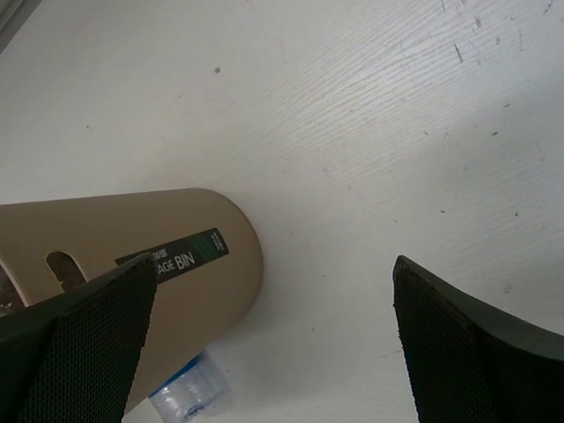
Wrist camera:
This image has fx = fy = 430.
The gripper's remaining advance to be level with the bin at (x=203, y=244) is 0.130 m.
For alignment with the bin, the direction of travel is left.
